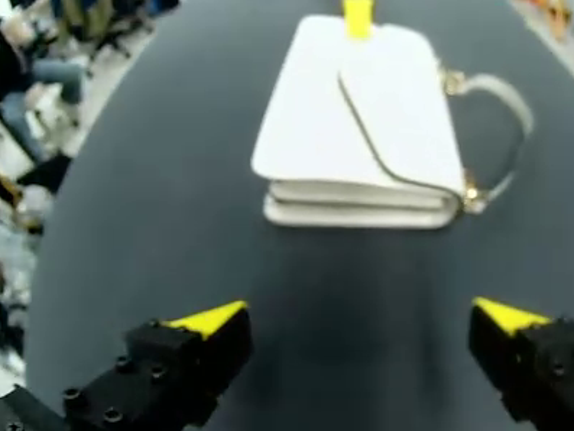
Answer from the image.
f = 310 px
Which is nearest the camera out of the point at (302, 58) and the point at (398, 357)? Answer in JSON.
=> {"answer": "point at (398, 357)"}
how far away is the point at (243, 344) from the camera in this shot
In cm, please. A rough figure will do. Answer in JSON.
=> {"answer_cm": 11}
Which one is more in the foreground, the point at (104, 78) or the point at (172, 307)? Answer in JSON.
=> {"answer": "point at (172, 307)"}
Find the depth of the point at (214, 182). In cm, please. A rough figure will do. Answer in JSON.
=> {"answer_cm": 25}
